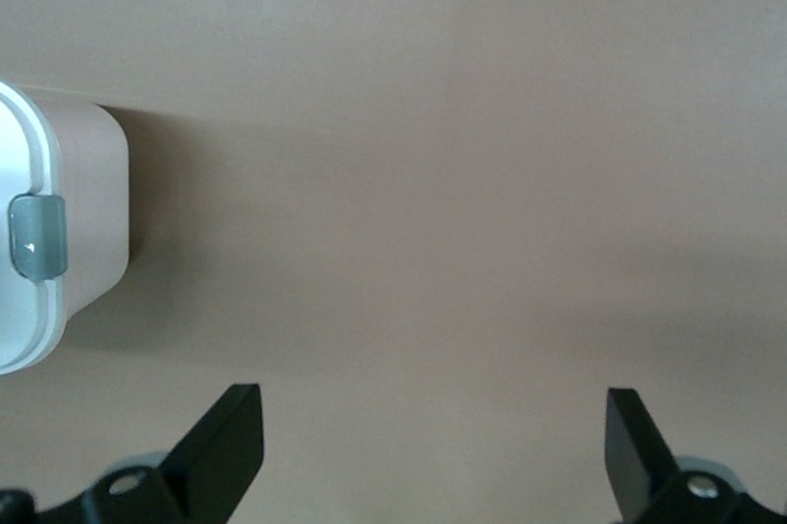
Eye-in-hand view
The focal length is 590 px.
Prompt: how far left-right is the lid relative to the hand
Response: left by 12.7 inches

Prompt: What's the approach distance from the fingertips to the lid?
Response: 10.7 inches

